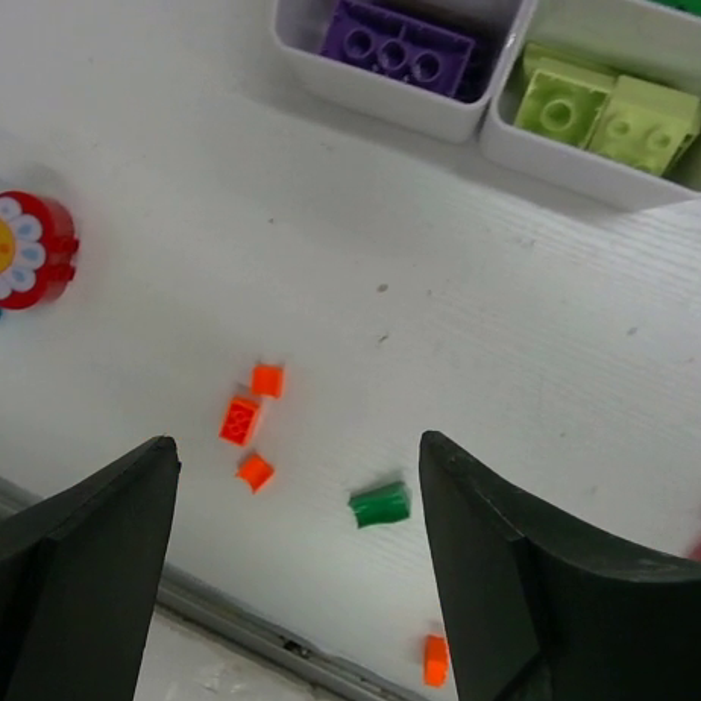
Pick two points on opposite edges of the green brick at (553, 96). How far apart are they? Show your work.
Real span ≈ 3.1 cm
Edge pixels: (528, 87), (599, 113)
Span in the image = √((599 - 528)² + (113 - 87)²) = 76 px
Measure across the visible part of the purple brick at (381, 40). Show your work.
Real span ≈ 6.4 cm
Edge pixels: (331, 24), (467, 68)
Span in the image = √((467 - 331)² + (68 - 24)²) = 143 px
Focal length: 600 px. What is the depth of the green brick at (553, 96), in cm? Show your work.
Depth = focal length × real span / span in the image = 600 × 3.1 / 76 = 24.5 cm
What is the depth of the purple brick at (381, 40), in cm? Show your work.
Depth = focal length × real span / span in the image = 600 × 6.4 / 143 = 26.9 cm
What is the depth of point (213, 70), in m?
0.32
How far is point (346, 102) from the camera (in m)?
0.30
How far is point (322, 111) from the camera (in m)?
0.31
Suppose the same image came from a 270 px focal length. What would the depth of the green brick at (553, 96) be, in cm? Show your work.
Depth = focal length × real span / span in the image = 270 × 3.1 / 76 = 11.0 cm
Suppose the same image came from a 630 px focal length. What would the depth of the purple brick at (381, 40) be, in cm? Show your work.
Depth = focal length × real span / span in the image = 630 × 6.4 / 143 = 28.2 cm
